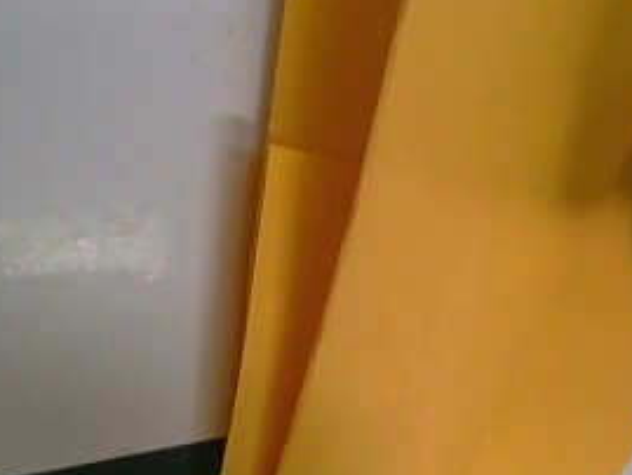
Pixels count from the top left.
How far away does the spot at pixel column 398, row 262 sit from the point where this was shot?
3.3 inches
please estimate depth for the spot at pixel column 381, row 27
3.5 inches
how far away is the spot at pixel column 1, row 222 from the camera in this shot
2.9 inches
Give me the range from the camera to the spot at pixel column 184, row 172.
3.3 inches
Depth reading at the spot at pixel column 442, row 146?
3.3 inches
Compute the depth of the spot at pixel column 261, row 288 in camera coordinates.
3.4 inches
